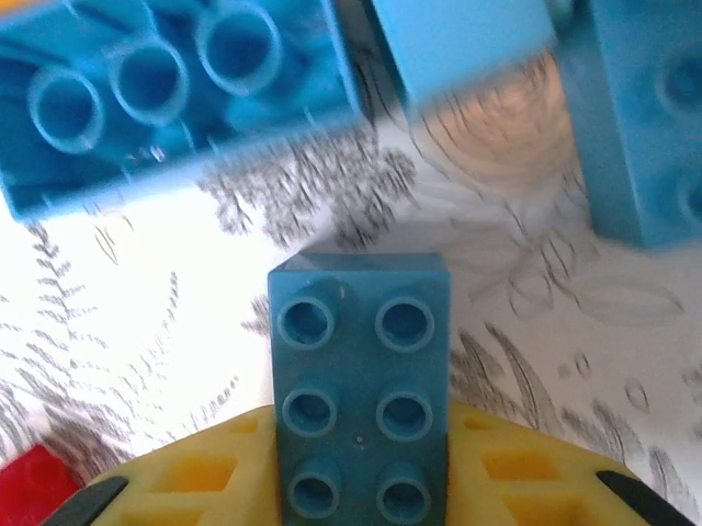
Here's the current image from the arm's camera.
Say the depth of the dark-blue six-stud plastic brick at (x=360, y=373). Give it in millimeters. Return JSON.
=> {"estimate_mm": 74}
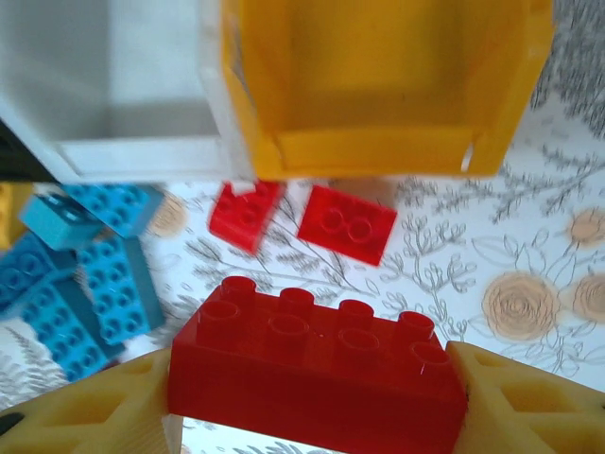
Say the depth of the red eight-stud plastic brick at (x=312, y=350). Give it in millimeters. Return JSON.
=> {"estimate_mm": 80}
